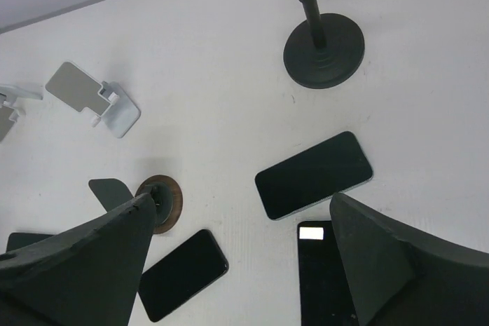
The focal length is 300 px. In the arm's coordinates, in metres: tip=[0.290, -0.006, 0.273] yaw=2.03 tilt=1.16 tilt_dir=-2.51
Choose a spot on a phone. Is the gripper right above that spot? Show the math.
Phone: pixel (329, 168)
Where the gripper would land: (322, 221)
Offset right in the image ≈ 0.013 m
Offset up in the image ≈ 0.066 m
Image right, in the arm's axes = (cos(yaw), sin(yaw)) = (cos(2.03), sin(2.03)) = (-0.443, 0.896)
Image up, in the arm's axes = (-sin(yaw), cos(yaw)) = (-0.896, -0.443)
Move = offset right × image right + offset up × image up = 0.013 × (-0.443, 0.896) + 0.066 × (-0.896, -0.443) = (-0.065, -0.018) m
Target = tip + move = (0.290, -0.006) + (-0.065, -0.018) = (0.225, -0.024) m
Distance to move = √((-0.065)² + (-0.018)²) = 0.067 m
Lined up (within 0.02 m)? 0.067 ≥ 0.02, so no
